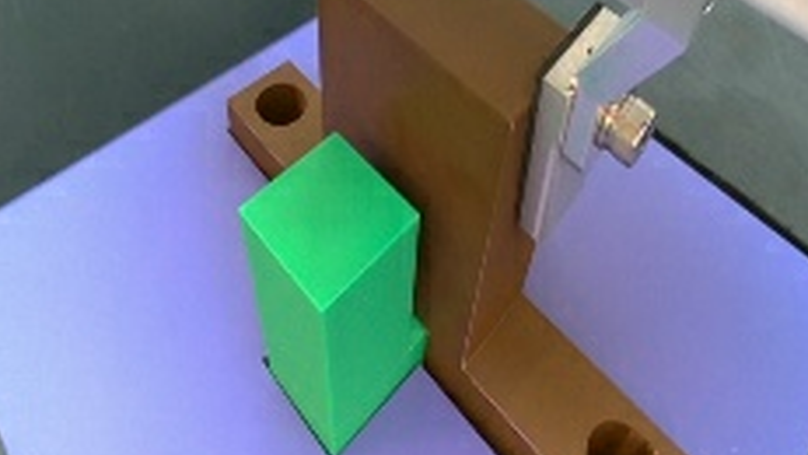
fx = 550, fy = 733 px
Prompt: How far off is the green block near (334, 246) from whoever took this picture? Roughly is fine. Write numbers in words.
Response: one hundred twenty-three millimetres

Prompt: What's the green block near (334, 246)'s width? Roughly is fine. Write numbers in words.
Response: forty millimetres

